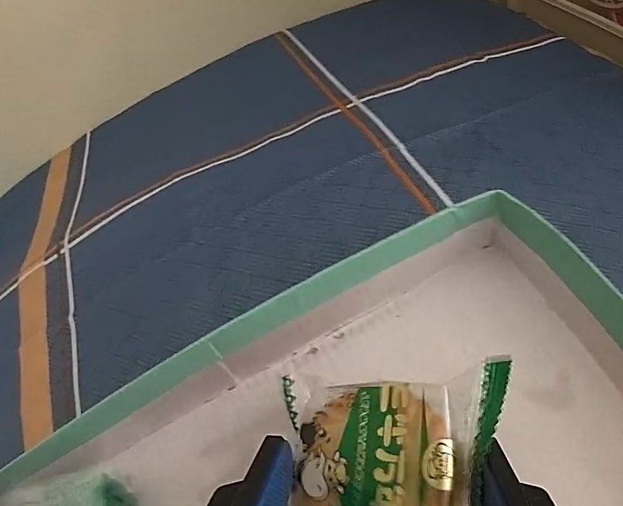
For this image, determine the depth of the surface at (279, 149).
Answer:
~9.7 in.
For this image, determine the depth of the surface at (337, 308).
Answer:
~6.2 in.
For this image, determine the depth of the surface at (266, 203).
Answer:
~8.6 in.
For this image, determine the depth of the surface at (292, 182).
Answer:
~8.8 in.
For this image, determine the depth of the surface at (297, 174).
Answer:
~8.9 in.
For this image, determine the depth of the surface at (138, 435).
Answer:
~6.1 in.
